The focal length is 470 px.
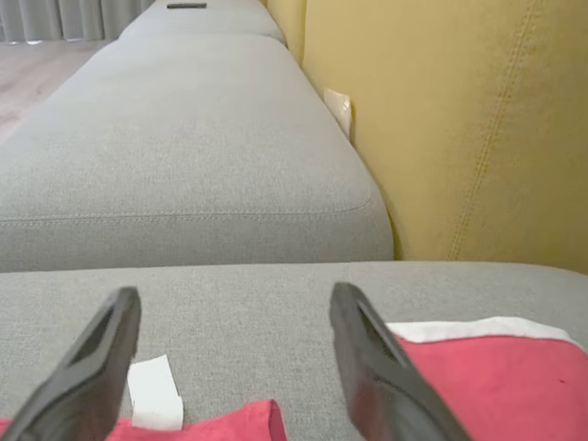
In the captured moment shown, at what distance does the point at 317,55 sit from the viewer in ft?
4.02

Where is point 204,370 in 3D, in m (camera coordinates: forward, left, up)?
(0.269, 0.053, -0.089)

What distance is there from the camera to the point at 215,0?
2.07 metres

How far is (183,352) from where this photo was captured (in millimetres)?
282

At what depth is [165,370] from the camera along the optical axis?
0.26m

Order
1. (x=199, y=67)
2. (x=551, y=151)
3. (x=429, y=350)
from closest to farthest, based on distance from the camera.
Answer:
1. (x=429, y=350)
2. (x=551, y=151)
3. (x=199, y=67)

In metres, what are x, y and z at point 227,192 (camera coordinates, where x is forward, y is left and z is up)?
(0.556, 0.079, 0.033)

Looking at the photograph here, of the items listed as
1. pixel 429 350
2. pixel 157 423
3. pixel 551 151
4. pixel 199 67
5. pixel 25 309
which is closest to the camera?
pixel 157 423

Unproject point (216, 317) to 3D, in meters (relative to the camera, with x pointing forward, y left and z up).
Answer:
(0.318, 0.053, -0.067)

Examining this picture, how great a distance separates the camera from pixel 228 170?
586 millimetres

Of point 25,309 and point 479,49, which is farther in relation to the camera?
point 479,49

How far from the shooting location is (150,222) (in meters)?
0.53

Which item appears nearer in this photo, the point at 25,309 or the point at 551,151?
the point at 25,309

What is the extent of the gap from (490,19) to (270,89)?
0.49 m

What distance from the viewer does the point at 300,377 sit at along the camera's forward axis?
0.27 m

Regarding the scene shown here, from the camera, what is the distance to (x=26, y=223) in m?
0.51

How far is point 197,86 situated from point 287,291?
610mm

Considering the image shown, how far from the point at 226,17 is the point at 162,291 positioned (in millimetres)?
1544

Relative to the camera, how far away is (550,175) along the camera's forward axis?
1.595 feet

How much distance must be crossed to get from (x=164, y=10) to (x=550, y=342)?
1.87 m

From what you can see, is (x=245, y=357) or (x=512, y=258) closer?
(x=245, y=357)

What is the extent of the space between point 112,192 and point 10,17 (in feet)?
11.56

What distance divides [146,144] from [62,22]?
3313 mm
